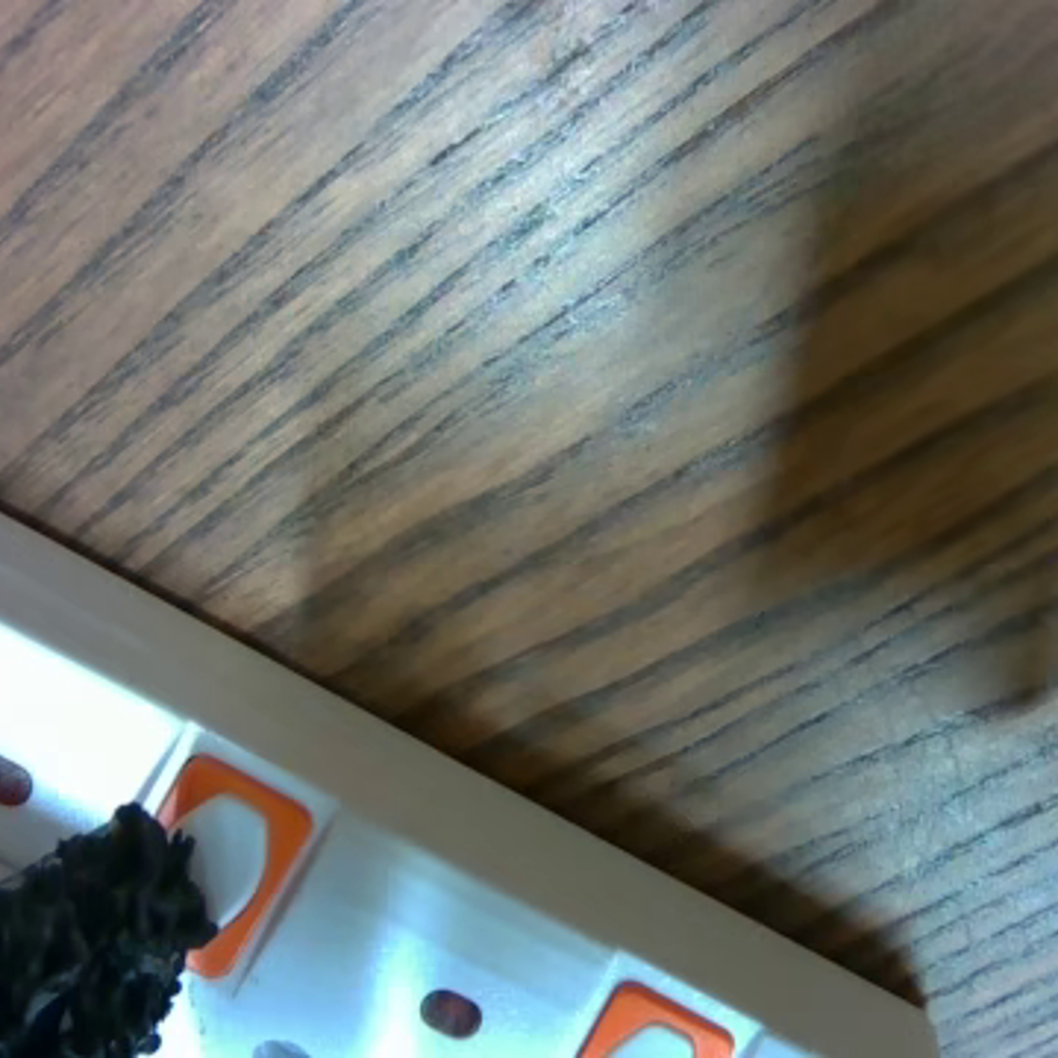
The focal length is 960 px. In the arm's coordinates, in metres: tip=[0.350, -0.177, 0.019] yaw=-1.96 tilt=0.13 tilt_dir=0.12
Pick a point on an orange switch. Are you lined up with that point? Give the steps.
Orange switch: pixel (642, 1009)
Spot straight below the gripper: (675, 735)
Gap right in the picture ~ -0.002 m
Gap up in the picture ~ -0.022 m
Picture right, in the arm's axes = (cos(yaw), sin(yaw)) = (cos(-1.96), sin(-1.96)) = (-0.379, -0.925)
Picture up, in the arm's axes = (-sin(yaw), cos(yaw)) = (0.925, -0.379)
Move = gap right * picture right + gap up * picture up = -0.002 * (-0.379, -0.925) + (-0.022) * (0.925, -0.379) = (-0.020, 0.010) m
Goal = tip + move = (0.350, -0.177) + (-0.020, 0.010) = (0.330, -0.167) m
Length of the move = sqrt((-0.020)**2 + 0.010**2) = 0.022 m
Lined up (within 0.02 m)? 0.022 >= 0.02, so no
